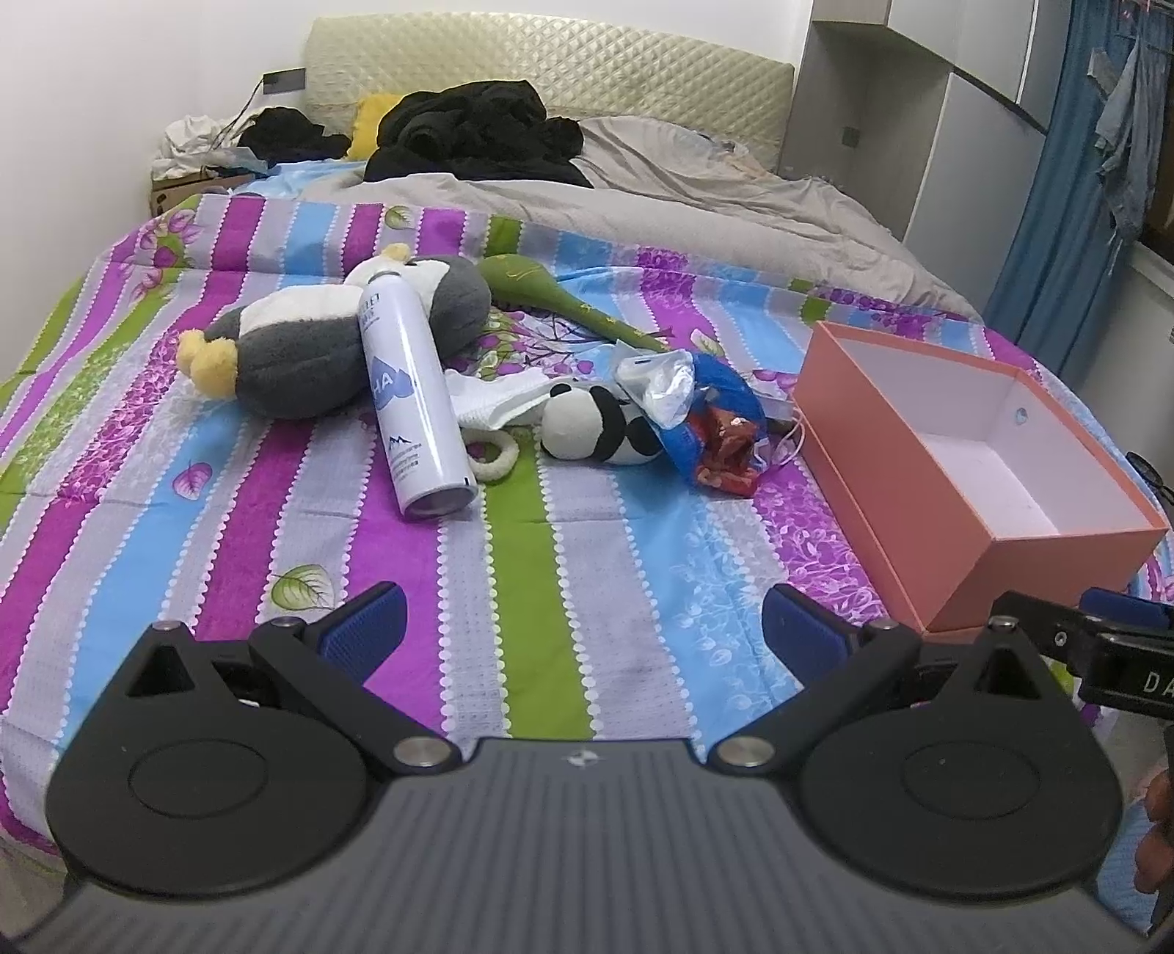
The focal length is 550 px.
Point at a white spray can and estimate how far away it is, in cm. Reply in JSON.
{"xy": [422, 442], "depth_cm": 38.3}
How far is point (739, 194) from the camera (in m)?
1.076
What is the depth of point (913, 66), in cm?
145.1
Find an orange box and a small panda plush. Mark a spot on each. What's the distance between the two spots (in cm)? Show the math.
Orange box: at (972, 452), depth ≈ 57.6 cm
Small panda plush: at (585, 422), depth ≈ 45.1 cm
Gap across the image ≈ 49.7 cm
Depth gap = 57.6 - 45.1 = 12.5 cm
Straight-line distance = sqrt(gap across the image^2 + depth gap^2) = sqrt(49.7^2 + 12.5^2) = 51.2 cm
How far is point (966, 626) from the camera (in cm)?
31.0
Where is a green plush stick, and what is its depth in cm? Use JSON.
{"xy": [515, 279], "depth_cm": 67.1}
